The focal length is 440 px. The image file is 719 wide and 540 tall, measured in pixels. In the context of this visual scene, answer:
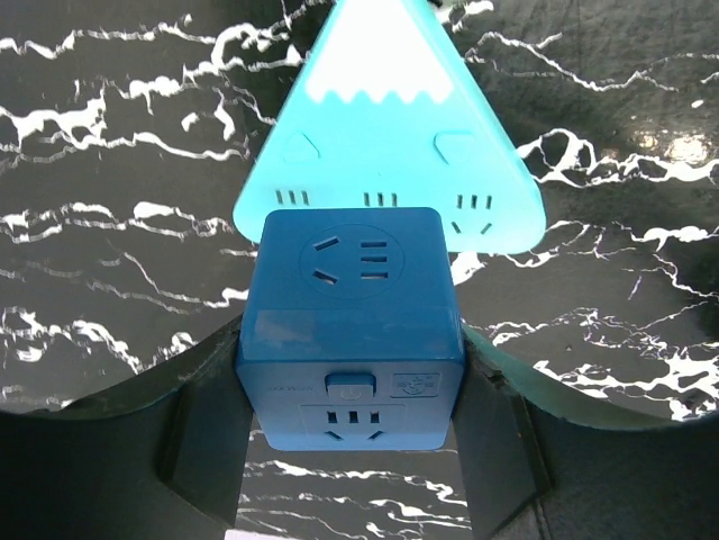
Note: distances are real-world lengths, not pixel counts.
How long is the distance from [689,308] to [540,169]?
12.0cm

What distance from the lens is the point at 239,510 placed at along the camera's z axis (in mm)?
418

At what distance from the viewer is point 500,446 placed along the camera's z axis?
95 millimetres

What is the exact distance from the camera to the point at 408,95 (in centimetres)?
16.7

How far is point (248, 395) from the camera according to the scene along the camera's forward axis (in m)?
0.12

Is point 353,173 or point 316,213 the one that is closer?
point 316,213

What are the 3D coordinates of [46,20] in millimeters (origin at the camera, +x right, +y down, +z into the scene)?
(-157, -126, 217)

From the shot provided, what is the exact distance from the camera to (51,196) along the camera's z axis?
10.61 inches

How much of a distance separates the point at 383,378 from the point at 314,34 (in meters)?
0.17

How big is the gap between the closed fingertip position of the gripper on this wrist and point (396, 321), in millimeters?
35

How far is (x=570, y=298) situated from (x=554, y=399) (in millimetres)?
189

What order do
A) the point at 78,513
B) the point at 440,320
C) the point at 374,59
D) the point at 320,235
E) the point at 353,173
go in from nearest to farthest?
the point at 78,513 < the point at 440,320 < the point at 320,235 < the point at 374,59 < the point at 353,173

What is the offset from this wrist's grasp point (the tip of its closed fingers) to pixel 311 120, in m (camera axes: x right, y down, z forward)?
(-0.018, -0.082, 0.029)

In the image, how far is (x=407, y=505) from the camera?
37.3 centimetres

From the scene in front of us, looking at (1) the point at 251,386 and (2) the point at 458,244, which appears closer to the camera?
(1) the point at 251,386

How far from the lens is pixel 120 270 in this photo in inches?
11.46

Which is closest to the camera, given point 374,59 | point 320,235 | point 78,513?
point 78,513

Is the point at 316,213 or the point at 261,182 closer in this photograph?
the point at 316,213

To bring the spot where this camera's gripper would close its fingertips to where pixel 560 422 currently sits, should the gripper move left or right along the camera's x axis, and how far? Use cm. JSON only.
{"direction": "right", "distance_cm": 3.3}

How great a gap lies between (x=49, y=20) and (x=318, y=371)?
23.4cm

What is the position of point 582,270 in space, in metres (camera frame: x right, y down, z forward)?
(0.122, -0.002, 0.240)

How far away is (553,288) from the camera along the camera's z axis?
9.77 inches

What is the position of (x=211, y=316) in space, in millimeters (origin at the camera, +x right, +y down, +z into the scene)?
(-102, 29, 299)

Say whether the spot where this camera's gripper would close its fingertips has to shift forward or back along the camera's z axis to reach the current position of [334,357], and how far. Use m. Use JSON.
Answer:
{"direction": "back", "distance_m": 0.038}

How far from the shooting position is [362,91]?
0.17 m

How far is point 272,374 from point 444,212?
0.386ft

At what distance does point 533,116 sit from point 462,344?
0.461 ft
